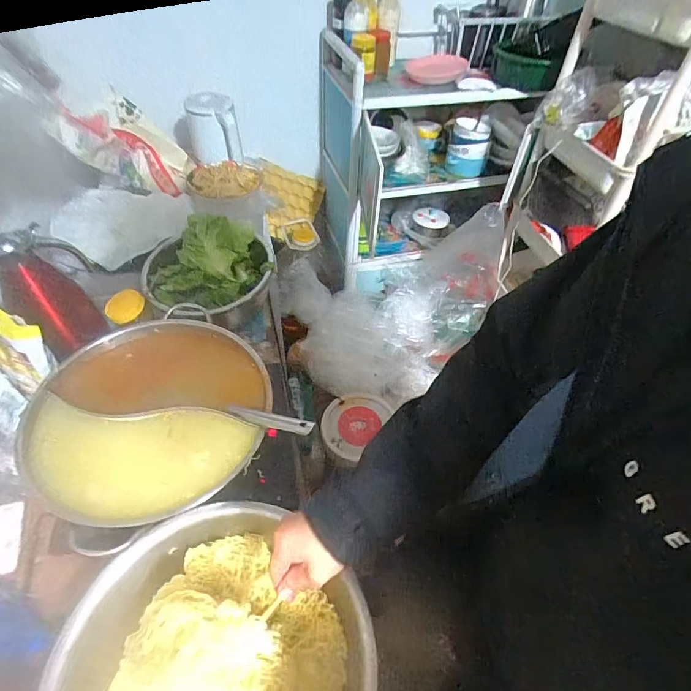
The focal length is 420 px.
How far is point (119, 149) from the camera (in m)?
0.976
